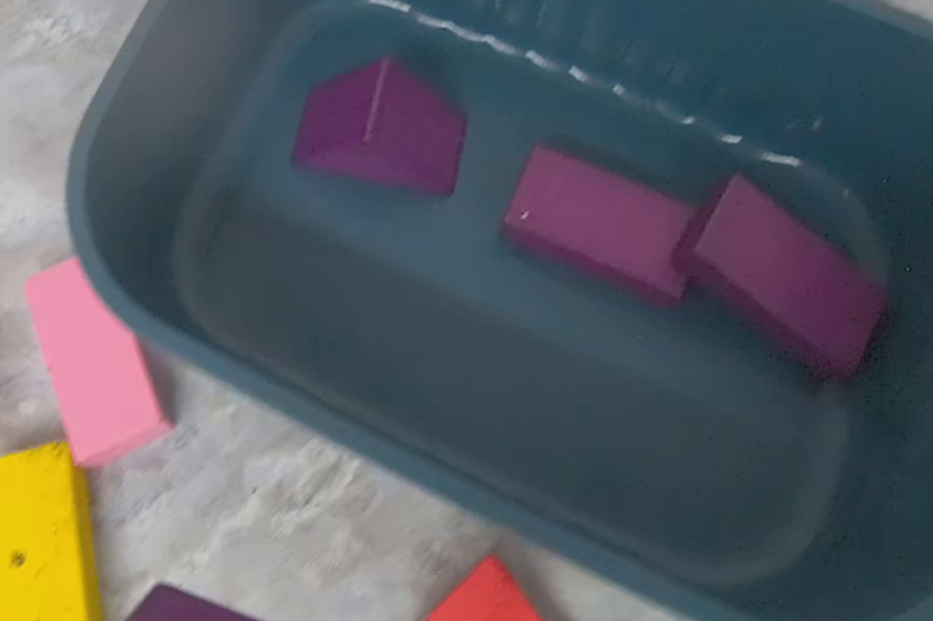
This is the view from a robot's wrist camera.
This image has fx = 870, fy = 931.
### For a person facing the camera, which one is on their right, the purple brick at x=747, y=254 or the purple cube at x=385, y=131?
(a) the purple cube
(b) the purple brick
a

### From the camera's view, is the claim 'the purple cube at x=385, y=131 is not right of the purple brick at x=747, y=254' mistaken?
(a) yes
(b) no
b

